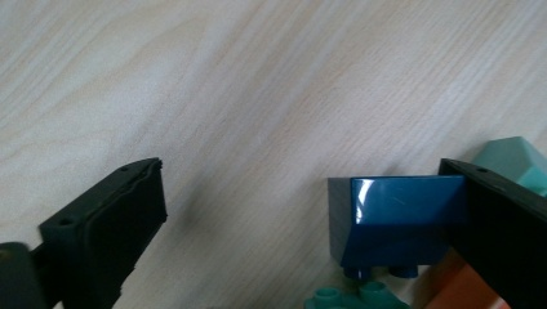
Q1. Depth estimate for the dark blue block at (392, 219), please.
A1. Roughly 0.078 metres.

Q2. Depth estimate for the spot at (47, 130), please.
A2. Roughly 0.110 metres.

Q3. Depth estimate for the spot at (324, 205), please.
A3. Roughly 0.107 metres.

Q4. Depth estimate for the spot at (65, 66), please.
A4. Roughly 0.112 metres.

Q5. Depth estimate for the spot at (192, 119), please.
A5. Roughly 0.110 metres.

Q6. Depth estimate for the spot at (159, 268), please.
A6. Roughly 0.105 metres.

